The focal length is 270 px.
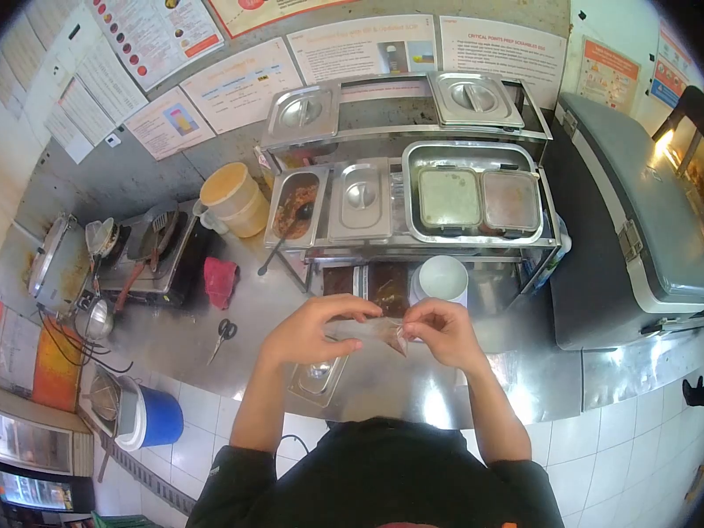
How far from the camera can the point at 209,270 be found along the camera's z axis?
0.762 metres

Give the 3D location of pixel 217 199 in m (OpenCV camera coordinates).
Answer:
(-0.372, -0.185, 0.673)

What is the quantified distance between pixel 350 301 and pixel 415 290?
33.4cm

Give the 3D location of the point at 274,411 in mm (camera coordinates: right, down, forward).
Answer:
(-105, 201, 319)

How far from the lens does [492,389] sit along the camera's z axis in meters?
0.305

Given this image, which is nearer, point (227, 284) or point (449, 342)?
point (449, 342)

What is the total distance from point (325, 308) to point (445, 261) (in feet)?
1.158

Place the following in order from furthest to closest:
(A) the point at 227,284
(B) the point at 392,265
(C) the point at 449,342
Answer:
(A) the point at 227,284 > (B) the point at 392,265 > (C) the point at 449,342

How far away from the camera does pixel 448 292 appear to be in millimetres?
572

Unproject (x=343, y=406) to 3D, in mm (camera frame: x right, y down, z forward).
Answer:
(-17, 331, 571)

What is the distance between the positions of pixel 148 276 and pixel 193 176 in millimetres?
384

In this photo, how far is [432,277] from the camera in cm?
57.1

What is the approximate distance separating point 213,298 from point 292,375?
0.338 m

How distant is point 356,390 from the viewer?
57.4cm

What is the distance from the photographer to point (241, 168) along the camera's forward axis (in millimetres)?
693

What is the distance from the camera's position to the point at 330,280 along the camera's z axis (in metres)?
0.681

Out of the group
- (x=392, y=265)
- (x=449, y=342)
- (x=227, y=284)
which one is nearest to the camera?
(x=449, y=342)

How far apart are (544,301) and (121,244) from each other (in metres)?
1.617

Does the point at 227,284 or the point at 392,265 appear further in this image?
the point at 227,284

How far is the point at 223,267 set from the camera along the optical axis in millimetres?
773

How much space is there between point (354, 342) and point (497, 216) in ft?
0.999

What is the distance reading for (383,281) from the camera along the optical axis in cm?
63.8
